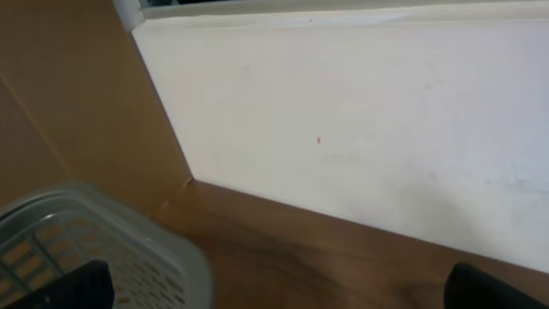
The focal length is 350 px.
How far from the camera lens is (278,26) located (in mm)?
481

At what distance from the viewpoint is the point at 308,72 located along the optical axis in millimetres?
498

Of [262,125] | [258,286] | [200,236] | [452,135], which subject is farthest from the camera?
[200,236]

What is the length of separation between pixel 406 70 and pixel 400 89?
0.086 ft

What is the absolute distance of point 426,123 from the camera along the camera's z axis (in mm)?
454

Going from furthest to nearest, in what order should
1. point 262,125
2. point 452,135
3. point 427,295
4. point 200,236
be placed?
point 200,236 > point 262,125 > point 427,295 > point 452,135

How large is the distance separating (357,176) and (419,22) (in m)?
0.259

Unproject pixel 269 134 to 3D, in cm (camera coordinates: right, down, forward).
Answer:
(-0.8, -3.5, 61.2)

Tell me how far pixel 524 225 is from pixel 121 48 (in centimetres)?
69.1

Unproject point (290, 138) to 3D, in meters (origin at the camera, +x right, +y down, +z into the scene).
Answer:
(0.026, -0.026, 0.595)

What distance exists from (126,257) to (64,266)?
0.117 meters

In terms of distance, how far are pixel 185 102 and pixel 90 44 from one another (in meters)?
0.184

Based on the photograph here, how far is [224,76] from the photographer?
0.587m

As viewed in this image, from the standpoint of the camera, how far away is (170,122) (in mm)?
746

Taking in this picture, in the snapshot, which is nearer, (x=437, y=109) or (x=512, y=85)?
(x=512, y=85)

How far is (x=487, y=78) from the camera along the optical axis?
385 mm

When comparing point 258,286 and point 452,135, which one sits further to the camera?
point 258,286

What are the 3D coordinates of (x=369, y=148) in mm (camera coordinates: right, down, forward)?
(141, -9, 523)

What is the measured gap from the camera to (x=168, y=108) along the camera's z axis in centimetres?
72.0

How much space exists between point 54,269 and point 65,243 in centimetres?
3.7

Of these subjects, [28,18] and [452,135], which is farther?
[28,18]

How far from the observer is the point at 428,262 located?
53.8 centimetres

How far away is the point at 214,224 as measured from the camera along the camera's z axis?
698 mm
